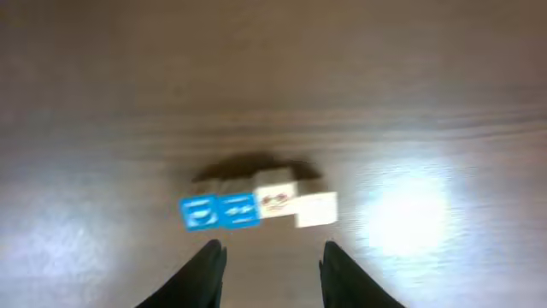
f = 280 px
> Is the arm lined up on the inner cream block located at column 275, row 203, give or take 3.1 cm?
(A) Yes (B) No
B
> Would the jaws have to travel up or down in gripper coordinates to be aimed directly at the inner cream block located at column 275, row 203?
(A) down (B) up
A
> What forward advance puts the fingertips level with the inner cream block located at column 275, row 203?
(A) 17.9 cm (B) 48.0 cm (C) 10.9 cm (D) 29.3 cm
C
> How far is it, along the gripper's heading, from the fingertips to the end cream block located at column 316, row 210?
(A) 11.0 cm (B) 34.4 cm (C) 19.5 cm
A
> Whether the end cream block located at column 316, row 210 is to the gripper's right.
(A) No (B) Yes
B
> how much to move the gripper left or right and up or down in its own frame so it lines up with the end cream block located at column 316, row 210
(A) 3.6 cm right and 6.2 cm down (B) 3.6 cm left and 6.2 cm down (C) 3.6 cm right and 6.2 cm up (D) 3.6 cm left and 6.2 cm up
A
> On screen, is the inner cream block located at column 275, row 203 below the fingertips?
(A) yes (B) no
B
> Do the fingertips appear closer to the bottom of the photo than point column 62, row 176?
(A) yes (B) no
A
